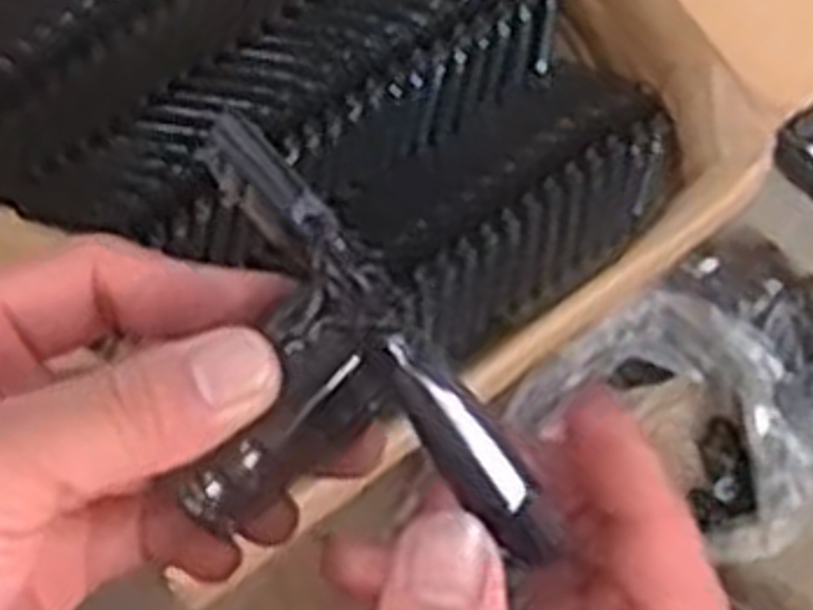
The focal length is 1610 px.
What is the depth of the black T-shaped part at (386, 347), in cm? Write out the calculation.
Opposite edges: (215, 124), (548, 566)
Actual size ≈ 12.2 cm
Size in the image = √((548 − 215)² + (566 − 124)²) = 553 px
Distance = focal length × actual size ÷ size in the image = 1610 × 12.2 ÷ 553 = 35.5 cm
